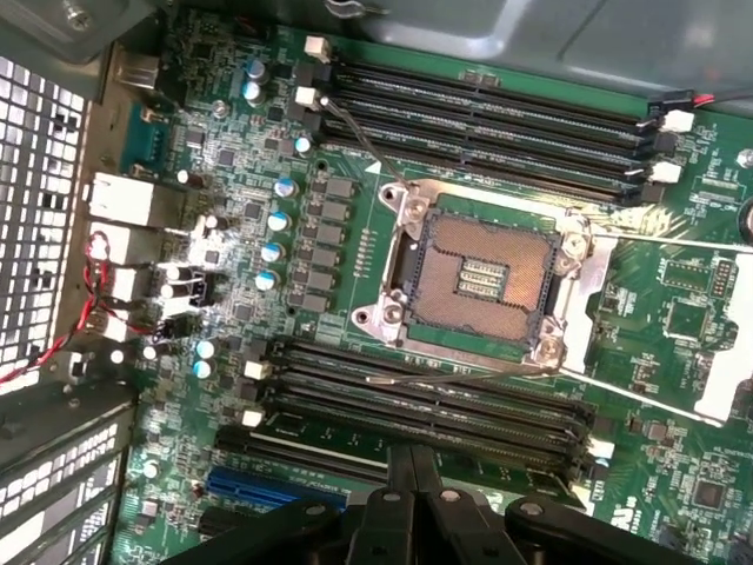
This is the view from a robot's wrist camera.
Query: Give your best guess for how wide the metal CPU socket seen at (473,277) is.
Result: Around 5.7 cm, I'd say.
